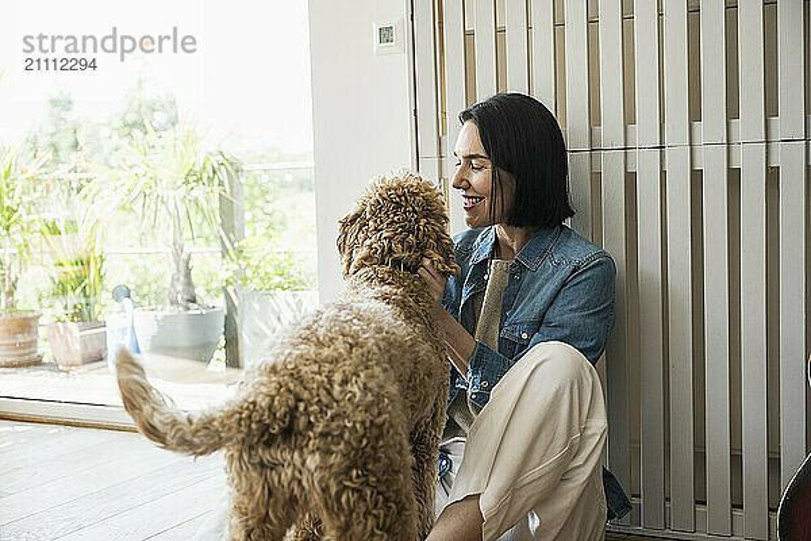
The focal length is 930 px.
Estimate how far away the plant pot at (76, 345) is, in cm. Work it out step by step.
Endpoints: (48, 343), (106, 343)
Actual size ≈ 25.1 cm
Apparent size = 106 - 48 = 58 px
Distance = focal length × actual size / apparent size = 930 × 25.1 / 58 = 402.5 cm
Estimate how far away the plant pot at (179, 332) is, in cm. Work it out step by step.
Endpoints: (135, 330), (223, 330)
Actual size ≈ 35.9 cm
Apparent size = 223 - 135 = 88 px
Distance = focal length × actual size / apparent size = 930 × 35.9 / 88 = 379.4 cm
